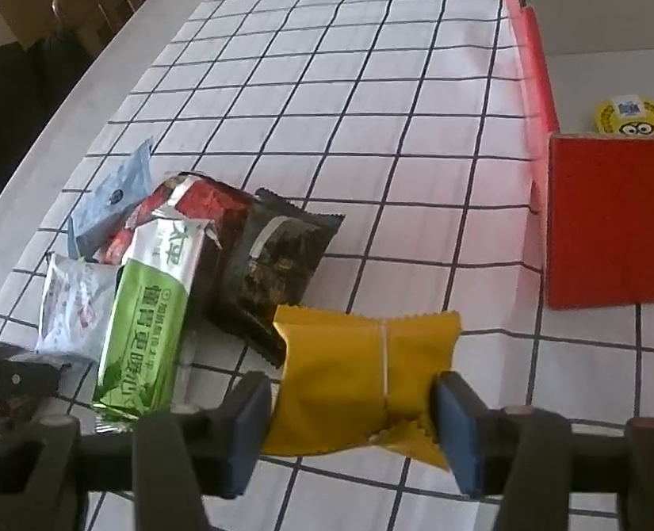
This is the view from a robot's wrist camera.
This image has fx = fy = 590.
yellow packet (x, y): column 357, row 382
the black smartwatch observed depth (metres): No black smartwatch in this image
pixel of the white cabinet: Not in the image
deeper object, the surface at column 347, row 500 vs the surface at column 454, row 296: surface at column 454, row 296
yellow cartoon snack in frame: Yes
